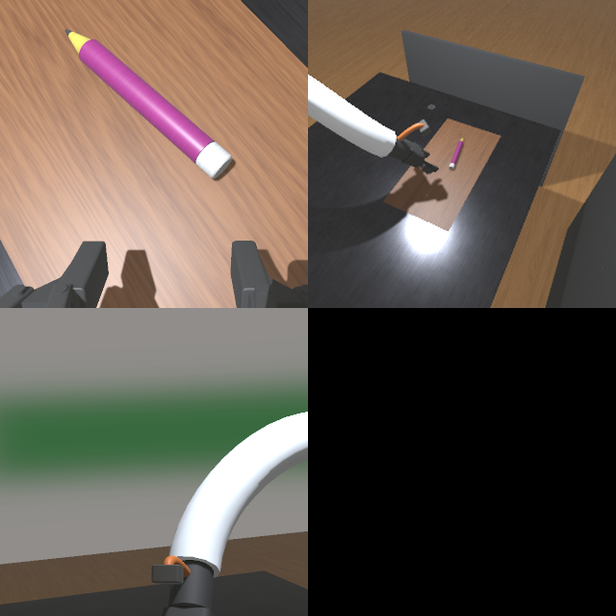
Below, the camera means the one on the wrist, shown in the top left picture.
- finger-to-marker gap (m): 0.096
